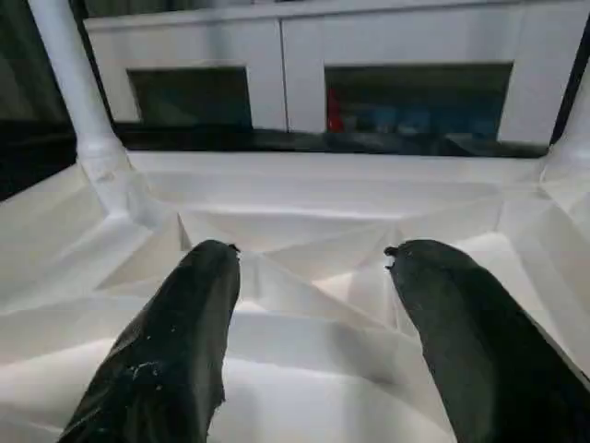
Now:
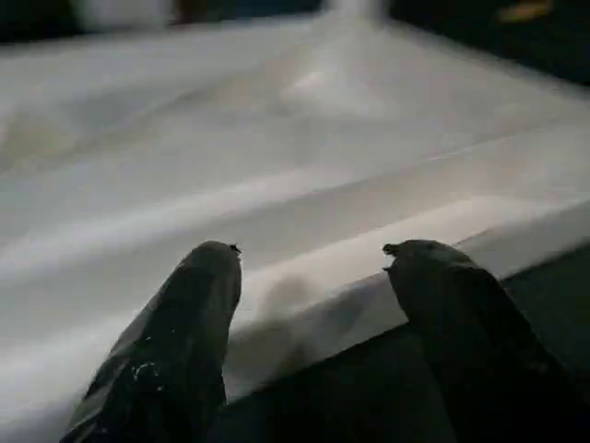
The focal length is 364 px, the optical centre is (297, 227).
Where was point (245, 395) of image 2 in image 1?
out of view
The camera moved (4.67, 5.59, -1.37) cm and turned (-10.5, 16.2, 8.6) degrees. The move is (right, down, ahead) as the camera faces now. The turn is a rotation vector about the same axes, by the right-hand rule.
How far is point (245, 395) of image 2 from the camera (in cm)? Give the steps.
In image 1: out of view, so can't triangulate
Estimated depth ~ 12.3 cm
